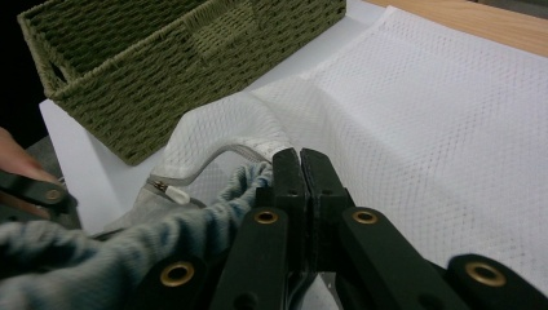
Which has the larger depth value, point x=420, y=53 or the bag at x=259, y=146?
The farther one is point x=420, y=53.
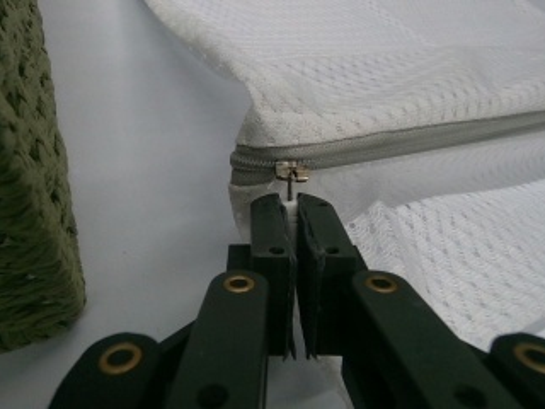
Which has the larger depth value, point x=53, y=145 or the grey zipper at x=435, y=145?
The farther one is the grey zipper at x=435, y=145.
